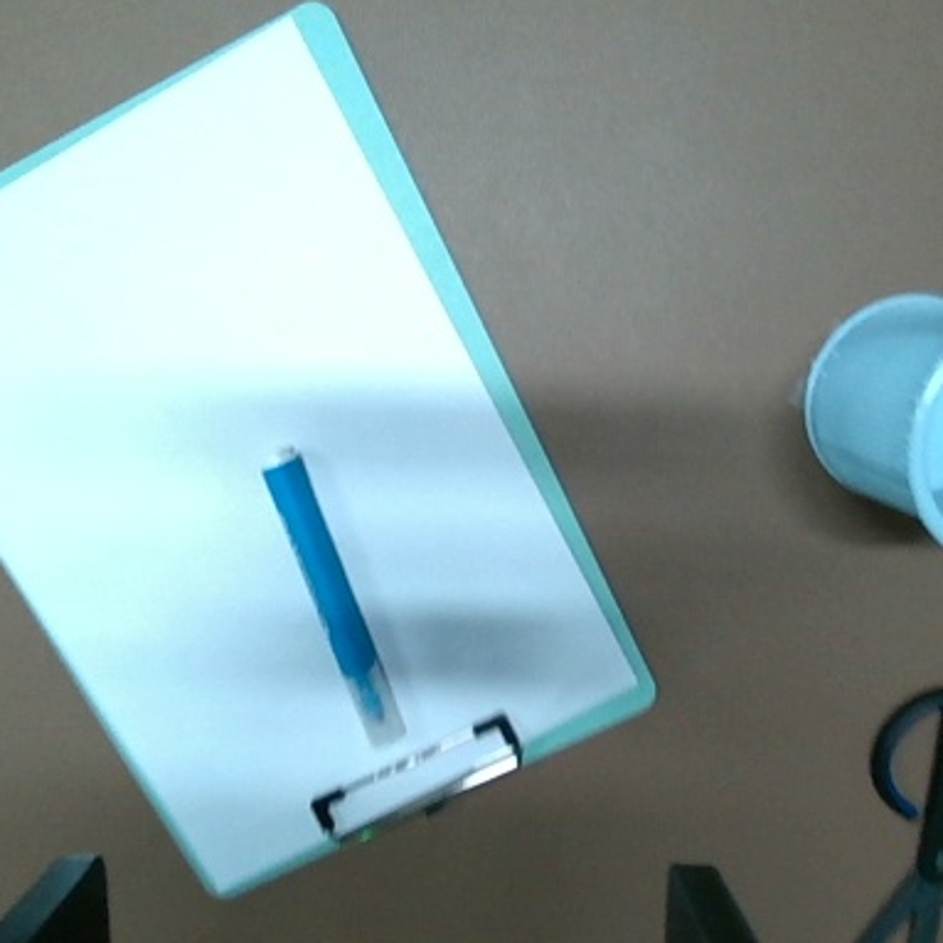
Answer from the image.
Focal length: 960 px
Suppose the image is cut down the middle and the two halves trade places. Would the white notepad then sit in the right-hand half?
yes
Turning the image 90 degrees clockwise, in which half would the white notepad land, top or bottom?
top
